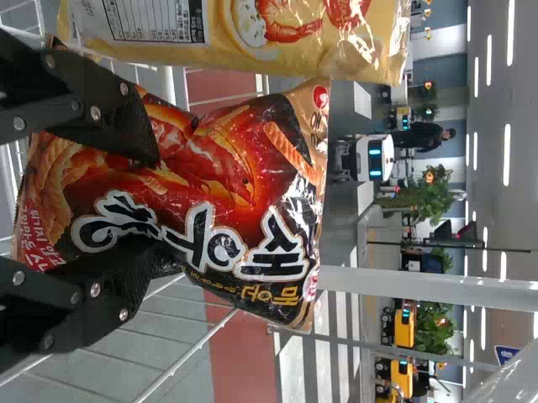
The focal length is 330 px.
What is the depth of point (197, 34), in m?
0.20
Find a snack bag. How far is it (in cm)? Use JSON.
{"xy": [339, 39], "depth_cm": 19.6}
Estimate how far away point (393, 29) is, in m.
0.20
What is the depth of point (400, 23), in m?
0.20
